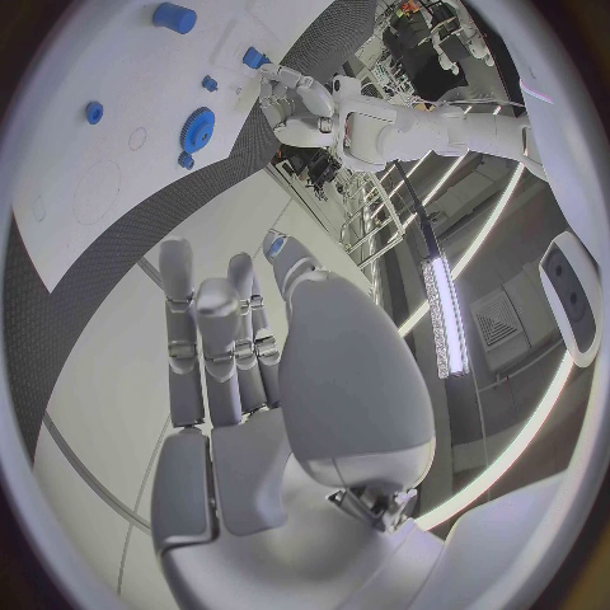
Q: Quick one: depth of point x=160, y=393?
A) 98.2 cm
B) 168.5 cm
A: A) 98.2 cm
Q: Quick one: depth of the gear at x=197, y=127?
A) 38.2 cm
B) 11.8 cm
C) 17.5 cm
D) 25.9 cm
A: C) 17.5 cm
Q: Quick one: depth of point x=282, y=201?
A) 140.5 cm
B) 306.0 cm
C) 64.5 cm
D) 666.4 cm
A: A) 140.5 cm
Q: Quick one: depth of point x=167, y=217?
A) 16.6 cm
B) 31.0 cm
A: B) 31.0 cm
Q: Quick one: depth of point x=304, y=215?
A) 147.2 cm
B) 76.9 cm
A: A) 147.2 cm
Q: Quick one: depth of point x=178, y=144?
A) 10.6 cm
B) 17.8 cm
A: B) 17.8 cm
